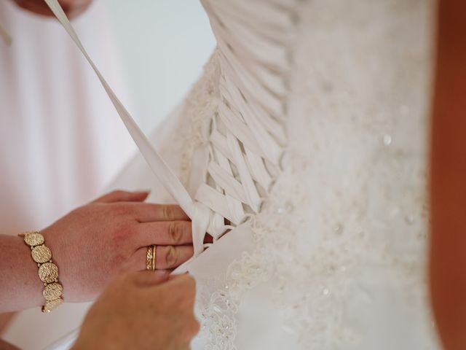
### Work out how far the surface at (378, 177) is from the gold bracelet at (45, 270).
About 24.7 cm.

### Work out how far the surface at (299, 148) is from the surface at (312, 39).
About 6.9 cm.

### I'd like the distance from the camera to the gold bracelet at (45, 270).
About 51.0 cm.

